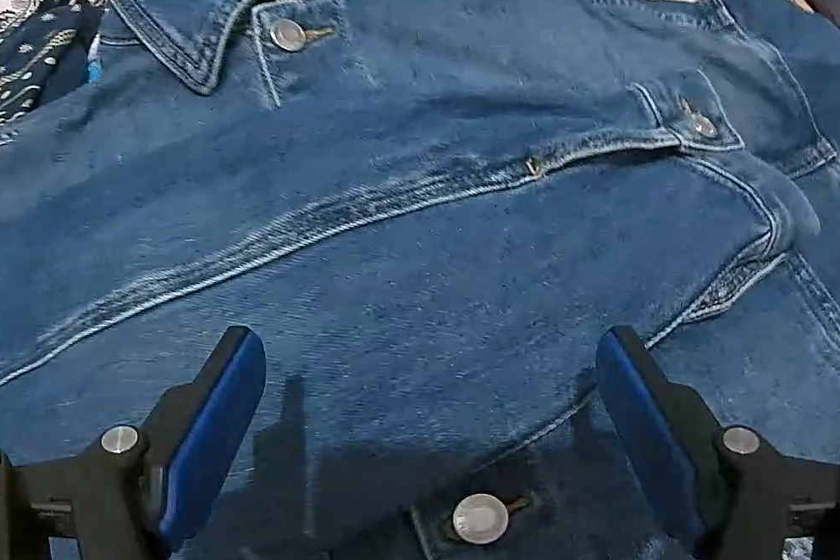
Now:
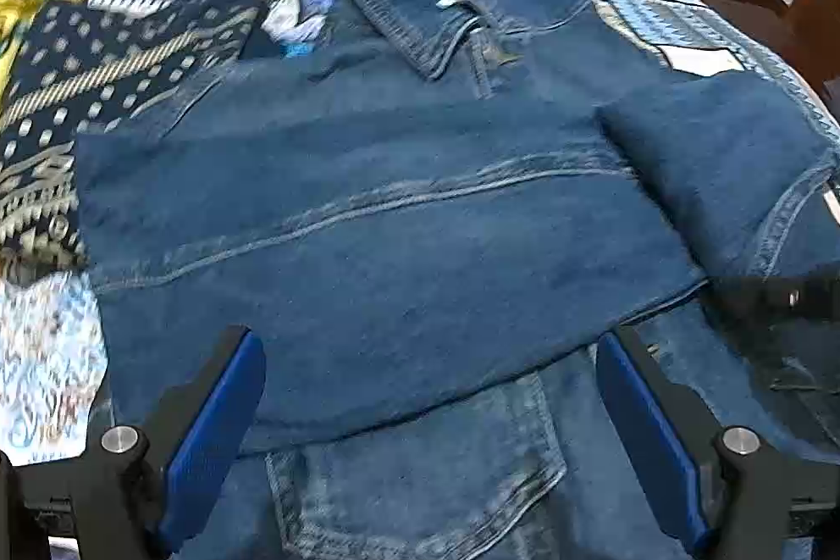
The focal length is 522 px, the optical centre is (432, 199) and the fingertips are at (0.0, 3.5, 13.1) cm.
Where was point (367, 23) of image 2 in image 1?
[131, 33]
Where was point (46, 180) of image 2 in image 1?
out of view
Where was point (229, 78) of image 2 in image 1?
out of view
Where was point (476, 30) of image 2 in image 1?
[260, 7]
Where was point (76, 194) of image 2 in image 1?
out of view
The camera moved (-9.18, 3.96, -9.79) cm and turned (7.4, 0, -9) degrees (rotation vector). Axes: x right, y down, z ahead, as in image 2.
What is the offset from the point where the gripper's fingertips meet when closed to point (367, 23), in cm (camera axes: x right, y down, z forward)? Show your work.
Match in image 1: (131, 33)
Lens distortion: too large to triangulate
Depth by eye: about 31.9 cm
Right of the camera: about -4.2 cm
Down from the camera: about -11.3 cm
From the fingertips = (right, down, depth) - fingertips = (-4.2, -11.3, 31.9) - (0.0, 3.5, 13.1) = (-4.2, -14.8, 18.8) cm
Between the fingers? no
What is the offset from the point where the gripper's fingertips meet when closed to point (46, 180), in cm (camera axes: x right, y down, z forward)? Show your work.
Match in image 1: out of view, so can't triangulate
Depth by eye: about 24.6 cm
Right of the camera: about -22.7 cm
Down from the camera: about -1.1 cm
From the fingertips = (right, down, depth) - fingertips = (-22.7, -1.1, 24.6) - (0.0, 3.5, 13.1) = (-22.7, -4.6, 11.5) cm
Between the fingers? no
